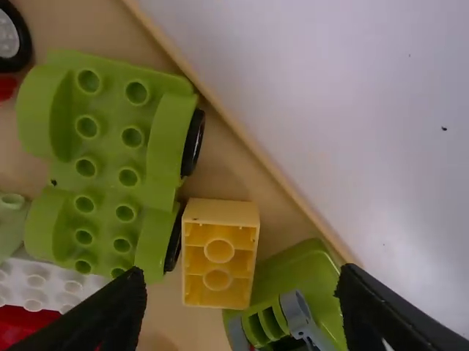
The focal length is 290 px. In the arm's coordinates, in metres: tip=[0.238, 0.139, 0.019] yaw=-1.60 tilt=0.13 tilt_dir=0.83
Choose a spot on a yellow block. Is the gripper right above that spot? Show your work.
Yellow block: pixel (219, 251)
Where the gripper would land: (248, 235)
Offset right in the picture ≈ -0.013 m
Offset up in the picture ≈ -0.008 m
Picture right, in the arm's axes = (cos(yaw), sin(yaw)) = (cos(-1.60), sin(-1.60)) = (-0.029, -1.000)
Picture up, in the arm's axes = (-sin(yaw), cos(yaw)) = (1.000, -0.029)
Move = offset right × picture right + offset up × picture up = -0.013 × (-0.029, -1.000) + (-0.008) × (1.000, -0.029) = (-0.008, 0.013) m
Goal = tip + move = (0.238, 0.139) + (-0.008, 0.013) = (0.230, 0.152) m
Length of the move = √((-0.008)² + 0.013²) = 0.015 m
Lined up (within 0.02 m)? 0.015 < 0.02, so yes
